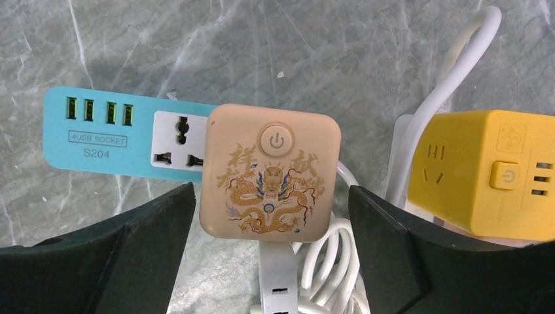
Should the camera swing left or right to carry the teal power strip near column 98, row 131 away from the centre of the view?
Right.
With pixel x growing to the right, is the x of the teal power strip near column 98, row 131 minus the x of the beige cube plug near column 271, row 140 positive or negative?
Negative.
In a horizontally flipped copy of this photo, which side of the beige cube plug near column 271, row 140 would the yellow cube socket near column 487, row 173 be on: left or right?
Left.
